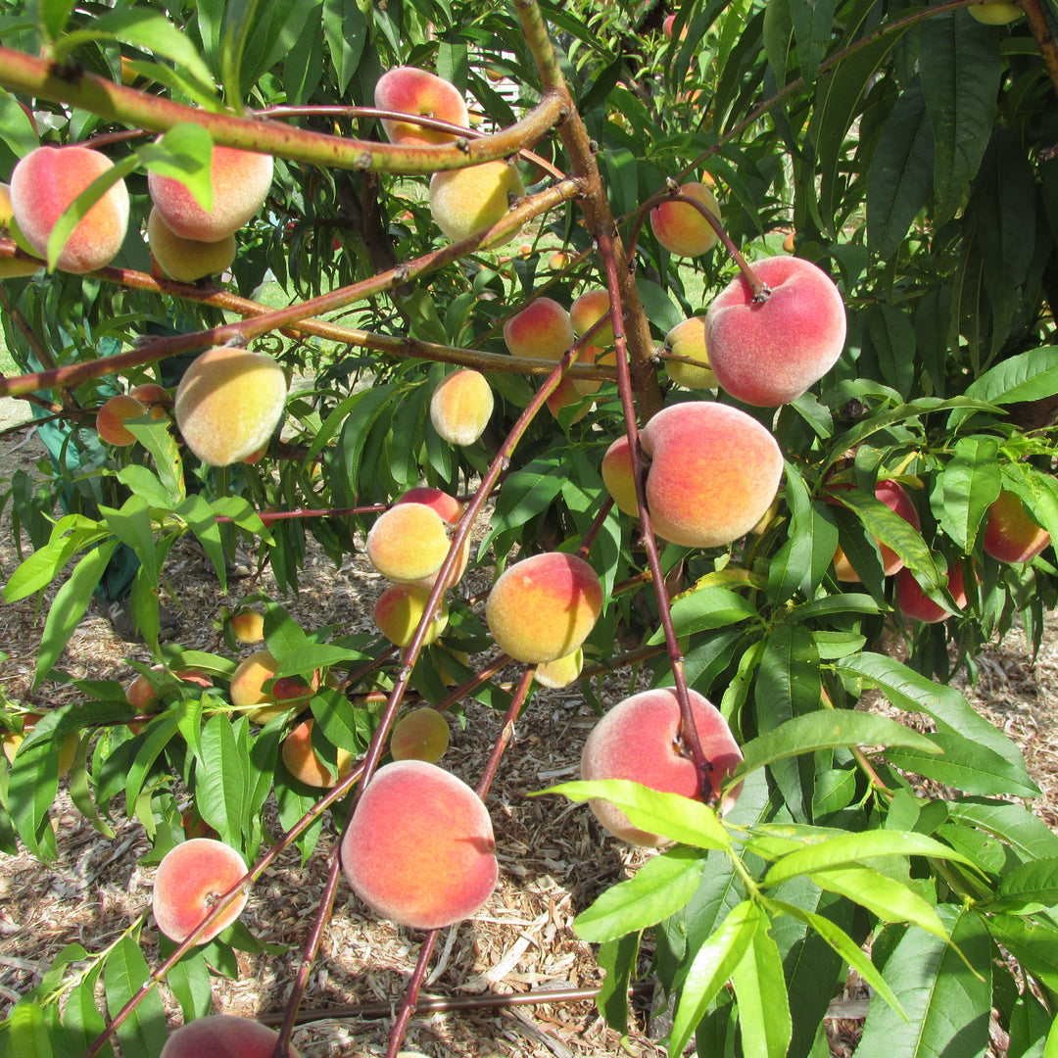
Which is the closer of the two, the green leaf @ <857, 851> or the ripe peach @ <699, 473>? The green leaf
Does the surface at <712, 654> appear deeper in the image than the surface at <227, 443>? Yes
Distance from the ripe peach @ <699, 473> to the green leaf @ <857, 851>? 0.204 metres
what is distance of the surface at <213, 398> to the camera 0.534 metres
